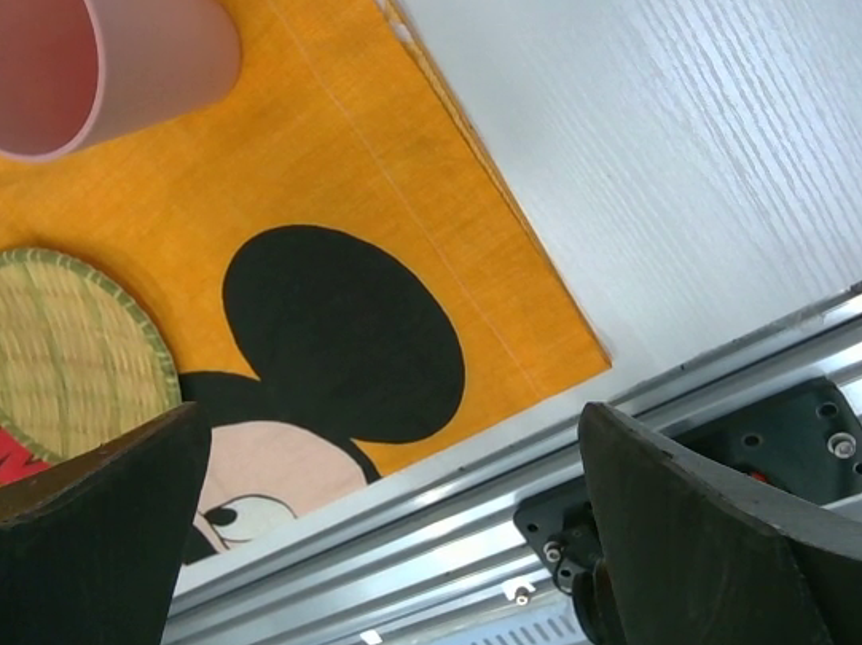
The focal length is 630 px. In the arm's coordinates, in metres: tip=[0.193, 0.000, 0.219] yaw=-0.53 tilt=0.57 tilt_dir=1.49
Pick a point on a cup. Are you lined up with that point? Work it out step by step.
Cup: at (54, 46)
Spot straight below the gripper: (501, 227)
Offset right in the picture ≈ -0.202 m
Offset up in the picture ≈ 0.088 m
Picture right, in the arm's axes = (cos(yaw), sin(yaw)) = (cos(-0.53), sin(-0.53)) = (0.863, -0.506)
Picture up, in the arm's axes = (-sin(yaw), cos(yaw)) = (0.506, 0.863)
Move = offset right * picture right + offset up * picture up = -0.202 * (0.863, -0.506) + 0.088 * (0.506, 0.863) = (-0.130, 0.178) m
Target = tip + move = (0.193, 0.000) + (-0.130, 0.178) = (0.063, 0.178) m
Length of the move = sqrt((-0.130)^2 + 0.178^2) = 0.220 m
Lined up (within 0.02 m)? 0.220 >= 0.02, so no
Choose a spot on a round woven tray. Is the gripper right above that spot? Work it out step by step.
Round woven tray: at (66, 359)
Spot straight below the gripper: (501, 227)
Offset right in the picture ≈ -0.309 m
Offset up in the picture ≈ -0.116 m
Picture right, in the arm's axes = (cos(yaw), sin(yaw)) = (cos(-0.53), sin(-0.53)) = (0.863, -0.506)
Picture up, in the arm's axes = (-sin(yaw), cos(yaw)) = (0.506, 0.863)
Move = offset right * picture right + offset up * picture up = -0.309 * (0.863, -0.506) + (-0.116) * (0.506, 0.863) = (-0.325, 0.056) m
Target = tip + move = (0.193, 0.000) + (-0.325, 0.056) = (-0.132, 0.056) m
Length of the move = sqrt((-0.325)^2 + 0.056^2) = 0.330 m
Lined up (within 0.02 m)? 0.330 >= 0.02, so no
